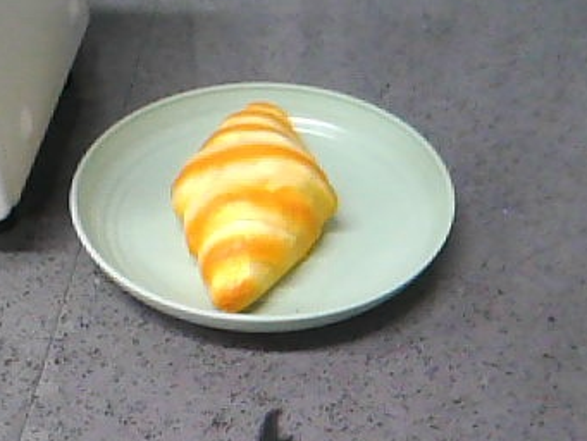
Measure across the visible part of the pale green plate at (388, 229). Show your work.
True size ≈ 19.1 cm
Edge pixels: (71, 207), (453, 207)
Apparent size = 453 - 71 = 382 px
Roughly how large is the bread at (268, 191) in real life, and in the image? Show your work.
True size ≈ 7.4 cm
Edge pixels: (187, 244), (315, 162)
Apparent size = √((315 - 187)² + (244 - 162)²) = 152 px
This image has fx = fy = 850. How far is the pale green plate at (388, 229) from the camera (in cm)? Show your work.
Distance from the camera = focal length · true size / apparent size = 850 · 19.1 / 382 = 42.5 cm
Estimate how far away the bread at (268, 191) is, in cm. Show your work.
Distance from the camera = focal length · true size / apparent size = 850 · 7.4 / 152 = 41.4 cm
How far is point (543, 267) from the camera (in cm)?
43.0
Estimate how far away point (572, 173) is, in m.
0.48
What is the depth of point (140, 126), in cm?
48.3
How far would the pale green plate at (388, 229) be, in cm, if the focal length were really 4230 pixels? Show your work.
Distance from the camera = focal length · true size / apparent size = 4230 · 19.1 / 382 = 211.5 cm
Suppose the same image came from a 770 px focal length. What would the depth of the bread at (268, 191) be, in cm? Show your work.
Distance from the camera = focal length · true size / apparent size = 770 · 7.4 / 152 = 37.5 cm
